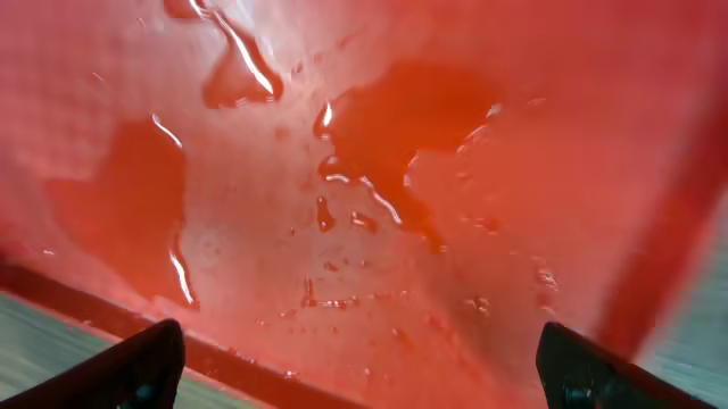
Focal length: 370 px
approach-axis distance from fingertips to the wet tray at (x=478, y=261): 6.6 cm
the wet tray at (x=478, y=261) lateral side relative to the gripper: right
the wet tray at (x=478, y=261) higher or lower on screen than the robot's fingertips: higher
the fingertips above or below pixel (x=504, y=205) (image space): below
